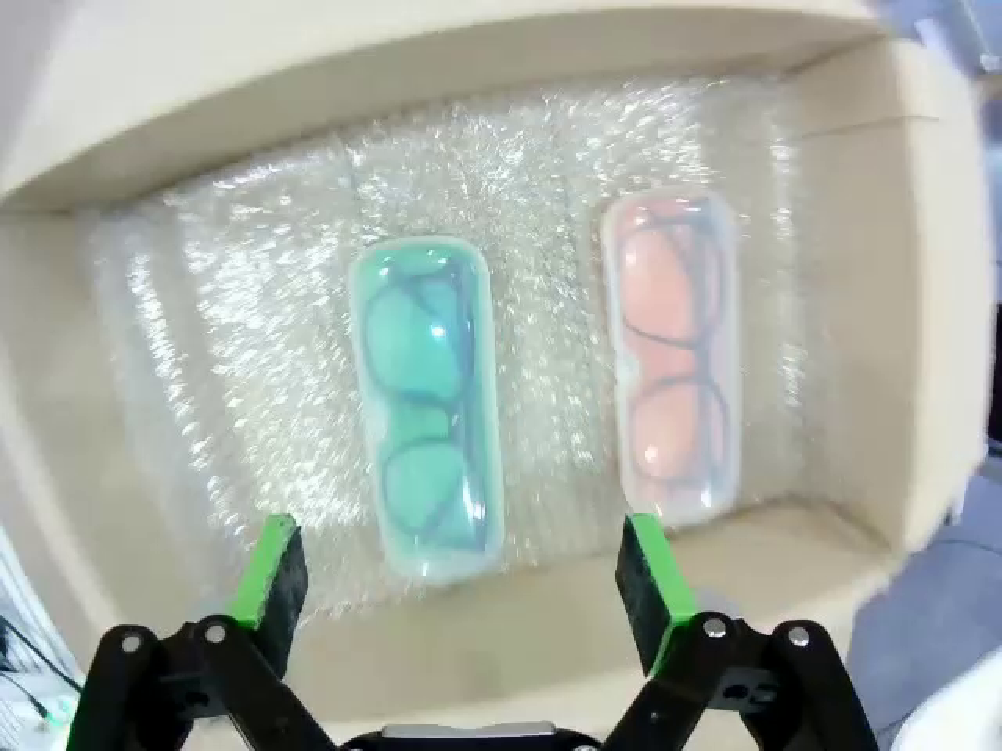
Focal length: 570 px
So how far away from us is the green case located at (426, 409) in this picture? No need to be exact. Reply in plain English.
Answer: About 10 inches from the camera.
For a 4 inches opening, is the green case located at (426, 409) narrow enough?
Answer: Yes
